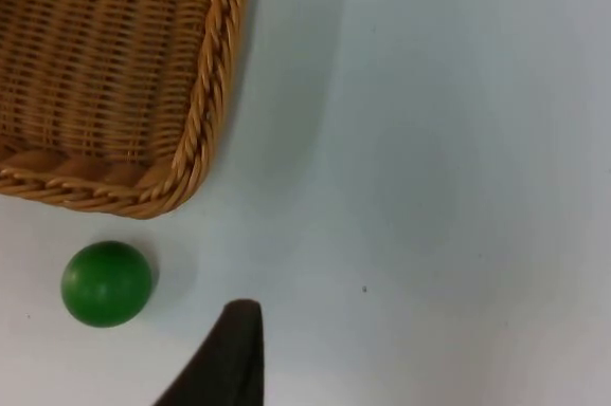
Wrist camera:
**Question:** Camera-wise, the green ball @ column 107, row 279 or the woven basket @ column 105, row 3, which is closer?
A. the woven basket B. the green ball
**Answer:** B

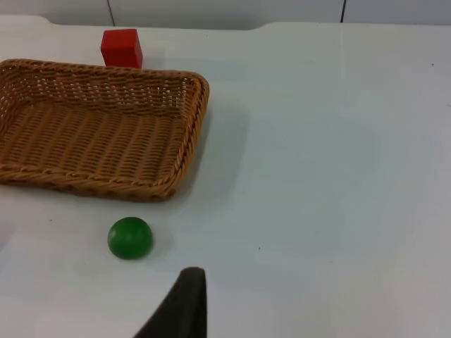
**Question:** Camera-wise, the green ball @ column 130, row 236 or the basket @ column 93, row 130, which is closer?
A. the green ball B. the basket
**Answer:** A

